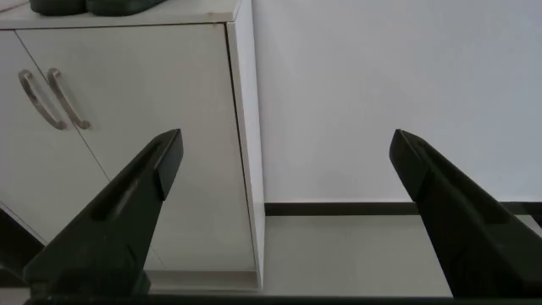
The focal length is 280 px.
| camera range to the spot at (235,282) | 721 millimeters |
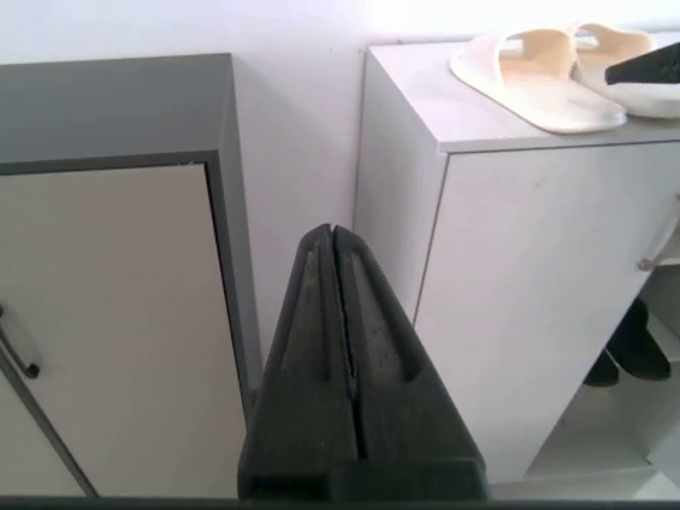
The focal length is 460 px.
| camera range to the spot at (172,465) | 525 millimeters |
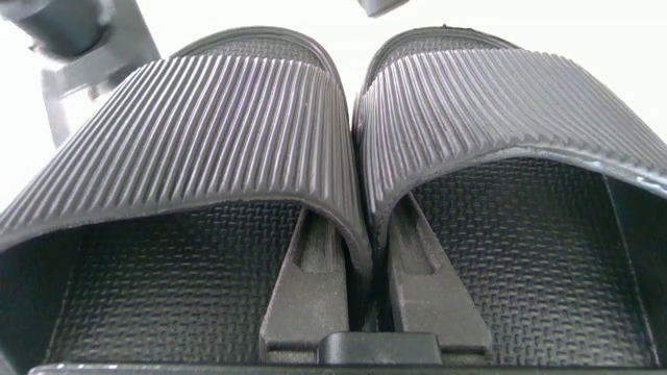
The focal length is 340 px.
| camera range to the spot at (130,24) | 352 millimeters |
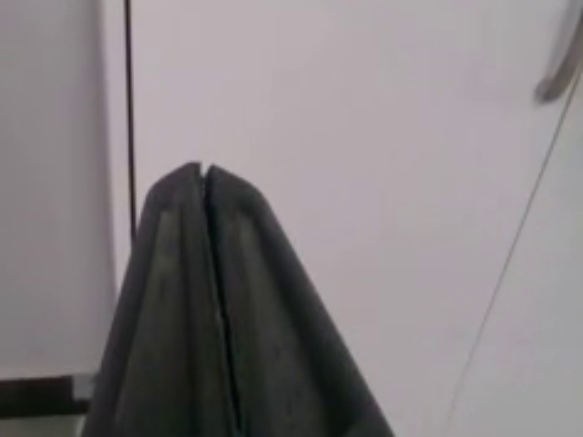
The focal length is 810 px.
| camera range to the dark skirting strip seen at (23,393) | 793 millimeters |
